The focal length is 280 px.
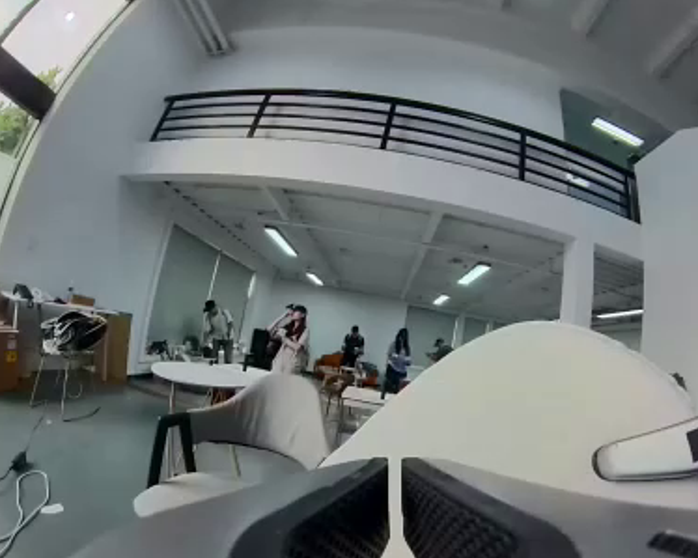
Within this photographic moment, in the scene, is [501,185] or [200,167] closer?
[501,185]

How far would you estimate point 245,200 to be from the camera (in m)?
4.065

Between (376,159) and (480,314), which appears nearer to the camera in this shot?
(376,159)

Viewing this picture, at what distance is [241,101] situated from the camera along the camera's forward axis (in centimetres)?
334.6

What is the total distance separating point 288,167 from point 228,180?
0.752m

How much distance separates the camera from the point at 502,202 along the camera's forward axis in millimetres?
2422

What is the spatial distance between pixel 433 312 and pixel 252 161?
4.205 m

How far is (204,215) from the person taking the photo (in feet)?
16.171

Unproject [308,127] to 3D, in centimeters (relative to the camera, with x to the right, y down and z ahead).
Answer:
(-48.2, -172.1, 311.5)

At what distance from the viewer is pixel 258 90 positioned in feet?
10.831

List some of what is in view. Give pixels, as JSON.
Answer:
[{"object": "cushion", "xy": [544, 389]}]

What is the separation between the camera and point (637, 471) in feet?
0.276

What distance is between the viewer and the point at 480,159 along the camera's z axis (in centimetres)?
278.2

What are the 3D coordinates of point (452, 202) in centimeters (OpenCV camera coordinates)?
(93.4, -72.8, 248.1)

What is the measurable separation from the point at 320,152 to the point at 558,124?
299.9 centimetres

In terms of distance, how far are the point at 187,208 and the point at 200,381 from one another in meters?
4.293

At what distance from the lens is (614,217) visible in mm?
2269

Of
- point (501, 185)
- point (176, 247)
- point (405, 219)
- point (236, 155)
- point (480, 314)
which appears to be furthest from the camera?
point (480, 314)
